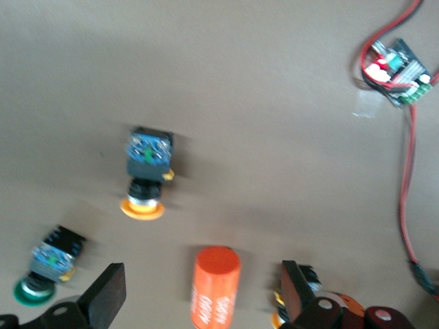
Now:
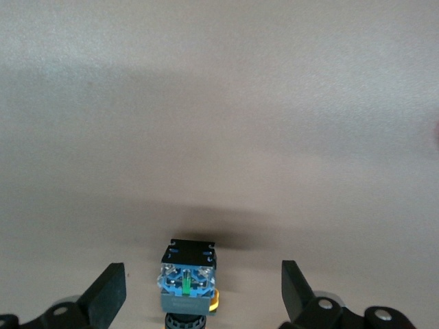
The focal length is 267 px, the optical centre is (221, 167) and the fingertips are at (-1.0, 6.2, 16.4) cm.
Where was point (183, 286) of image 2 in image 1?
[146, 156]
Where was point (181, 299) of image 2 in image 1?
[143, 166]
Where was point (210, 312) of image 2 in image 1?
[166, 182]
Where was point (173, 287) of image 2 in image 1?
[138, 155]
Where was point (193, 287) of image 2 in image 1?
[153, 157]
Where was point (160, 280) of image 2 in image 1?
[127, 148]
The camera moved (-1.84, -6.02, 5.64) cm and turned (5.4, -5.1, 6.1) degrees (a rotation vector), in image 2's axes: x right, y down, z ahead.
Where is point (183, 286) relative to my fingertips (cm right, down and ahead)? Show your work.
In image 1: (146, 156)
Lens distortion: small
Corrected for the turn = (146, 156) rotated by (-5.4, 5.1, -6.1) degrees = (172, 188)
Parallax in y = 188 - 286 = -98 px
Pixels from centre = 188 - 167 = 21 px
Depth = (focal length × move down - pixels from centre × move ahead) / parallax = (267 × (-6.02) - 21 × 5.64) / (-98) = (-1607.34 - 118.44) / (-98) = -1725.78 / (-98) = 17.6 cm
Right of the camera = (x - centre x) × depth / focal length = (183 - 221) × 17.6 / 267 = -2.5 cm
Down from the camera = (y - centre y) × depth / focal length = (286 - 167) × 17.6 / 267 = 7.8 cm
From the fingertips = (right, down, depth) - fingertips = (-2.5, 7.8, 17.6) - (-1.0, 6.2, 16.4) = (-1.5, 1.6, 1.2) cm
If I closed now, would that point be between the fingertips? no
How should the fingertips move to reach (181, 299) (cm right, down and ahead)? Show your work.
In image 1: (143, 166)
Lens distortion: small
Corrected for the turn = (143, 166) rotated by (-5.4, 5.1, -6.1) degrees = (169, 198)
Parallax in y = 198 - 299 = -101 px
Pixels from centre = 198 - 167 = 31 px
Depth = (focal length × move down - pixels from centre × move ahead) / parallax = (267 × (-6.02) - 31 × 5.64) / (-101) = (-1607.34 - 174.84) / (-101) = -1782.18 / (-101) = 17.6 cm
Right of the camera = (x - centre x) × depth / focal length = (181 - 221) × 17.6 / 267 = -2.6 cm
Down from the camera = (y - centre y) × depth / focal length = (299 - 167) × 17.6 / 267 = 8.7 cm
From the fingertips = (right, down, depth) - fingertips = (-2.6, 8.7, 17.6) - (-1.0, 6.2, 16.4) = (-1.6, 2.5, 1.2) cm
If I closed now, would that point be between the fingertips? no
